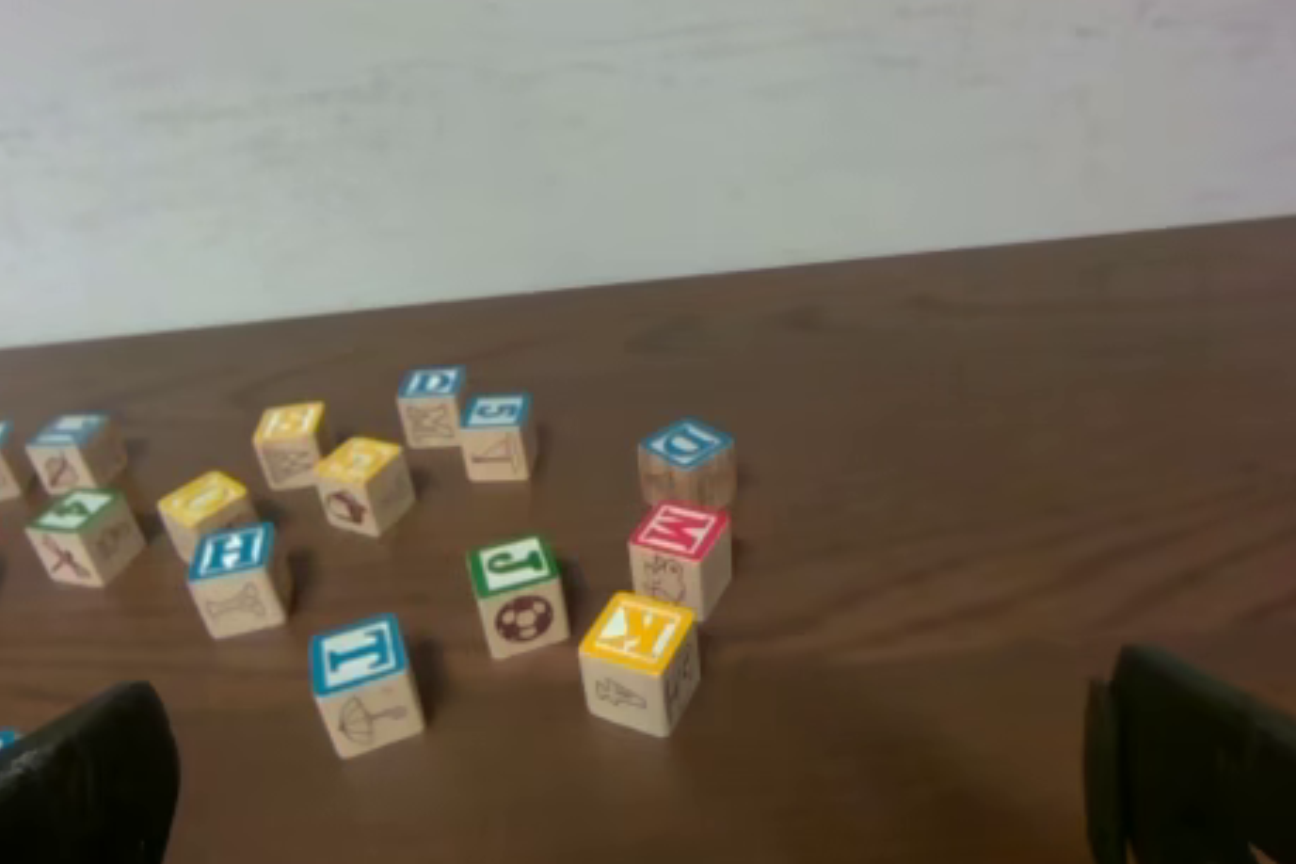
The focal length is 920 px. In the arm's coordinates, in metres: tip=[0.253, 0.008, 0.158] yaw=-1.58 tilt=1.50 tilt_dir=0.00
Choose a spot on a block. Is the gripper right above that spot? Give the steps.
Block: at (639, 648)
Going straight down, the gripper lands: below the image
Offset right in the image ~ -0.007 m
Offset up in the image ~ 0.155 m
Image right, in the arm's axes = (cos(yaw), sin(yaw)) = (cos(-1.58), sin(-1.58)) = (-0.009, -1.000)
Image up, in the arm's axes = (-sin(yaw), cos(yaw)) = (1.000, -0.009)
Move = offset right * image right + offset up * image up = -0.007 * (-0.009, -1.000) + 0.155 * (1.000, -0.009) = (0.155, 0.006) m
Goal = tip + move = (0.253, 0.008) + (0.155, 0.006) = (0.408, 0.014) m
Length of the move = sqrt(0.155**2 + 0.006**2) = 0.155 m
Lined up (within 0.02 m)? 0.155 >= 0.02, so no
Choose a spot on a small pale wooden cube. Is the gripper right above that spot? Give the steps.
Small pale wooden cube: at (362, 475)
Going straight down, the gripper lands: below the image
Offset right in the image ~ -0.124 m
Offset up in the image ~ 0.267 m
Image right, in the arm's axes = (cos(yaw), sin(yaw)) = (cos(-1.58), sin(-1.58)) = (-0.009, -1.000)
Image up, in the arm's axes = (-sin(yaw), cos(yaw)) = (1.000, -0.009)
Move = offset right * image right + offset up * image up = -0.124 * (-0.009, -1.000) + 0.267 * (1.000, -0.009) = (0.268, 0.122) m
Goal = tip + move = (0.253, 0.008) + (0.268, 0.122) = (0.521, 0.130) m
Length of the move = sqrt(0.268**2 + 0.122**2) = 0.294 m
Lined up (within 0.02 m)? 0.294 >= 0.02, so no
